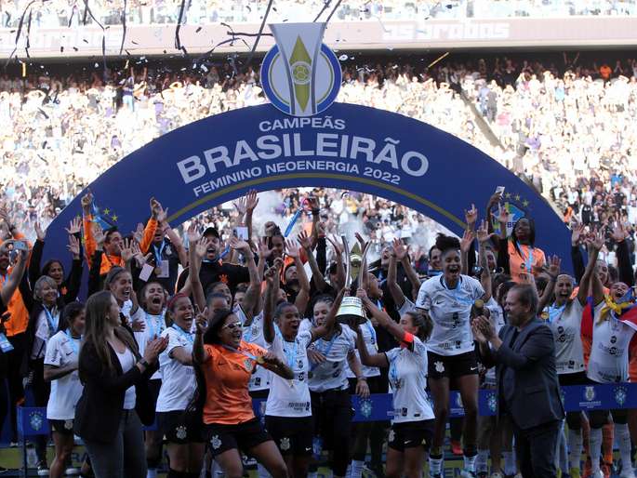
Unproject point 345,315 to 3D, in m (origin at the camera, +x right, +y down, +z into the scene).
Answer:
(0.20, 0.57, 8.04)

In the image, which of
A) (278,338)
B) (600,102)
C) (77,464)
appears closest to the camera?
(278,338)

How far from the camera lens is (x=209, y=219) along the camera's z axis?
903 inches

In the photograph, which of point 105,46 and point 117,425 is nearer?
point 117,425

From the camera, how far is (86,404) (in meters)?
6.65

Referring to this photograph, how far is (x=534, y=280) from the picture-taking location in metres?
9.66

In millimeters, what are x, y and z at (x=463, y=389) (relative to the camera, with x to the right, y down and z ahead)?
(1213, 1256, 9020)

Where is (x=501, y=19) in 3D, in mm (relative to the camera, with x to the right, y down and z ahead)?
(5023, -6005, 29582)

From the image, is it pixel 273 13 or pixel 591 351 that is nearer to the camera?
pixel 591 351

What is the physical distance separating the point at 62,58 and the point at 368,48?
8.50m

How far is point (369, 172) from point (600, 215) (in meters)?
13.8

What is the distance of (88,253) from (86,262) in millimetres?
155

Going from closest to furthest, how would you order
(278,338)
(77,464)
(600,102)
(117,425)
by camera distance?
(117,425)
(278,338)
(77,464)
(600,102)

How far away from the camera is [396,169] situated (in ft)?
34.3

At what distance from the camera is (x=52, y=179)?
25.6 metres

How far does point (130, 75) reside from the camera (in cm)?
2976

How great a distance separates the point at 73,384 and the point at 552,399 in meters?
3.51

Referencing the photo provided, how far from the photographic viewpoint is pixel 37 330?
912 centimetres

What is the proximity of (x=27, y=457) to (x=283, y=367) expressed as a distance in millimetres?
3257

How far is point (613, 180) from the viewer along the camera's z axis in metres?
25.0

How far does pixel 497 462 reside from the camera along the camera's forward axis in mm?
9233

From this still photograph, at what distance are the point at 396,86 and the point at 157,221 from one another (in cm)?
1980

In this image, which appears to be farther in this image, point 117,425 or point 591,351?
point 591,351
